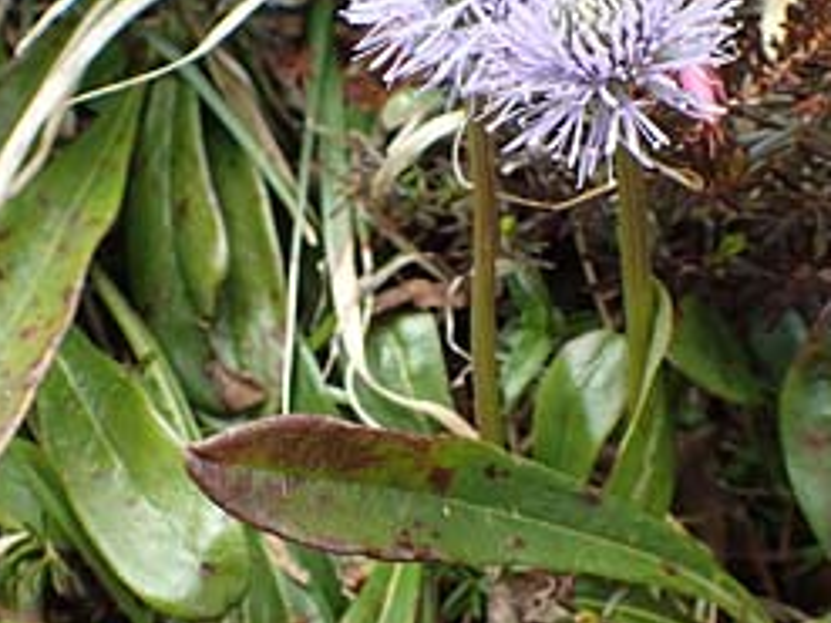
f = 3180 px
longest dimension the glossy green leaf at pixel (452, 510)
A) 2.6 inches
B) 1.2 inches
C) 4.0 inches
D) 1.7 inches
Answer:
D) 1.7 inches
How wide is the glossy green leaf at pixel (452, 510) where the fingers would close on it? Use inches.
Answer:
0.3 inches
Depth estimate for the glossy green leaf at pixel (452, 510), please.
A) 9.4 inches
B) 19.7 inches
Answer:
A) 9.4 inches
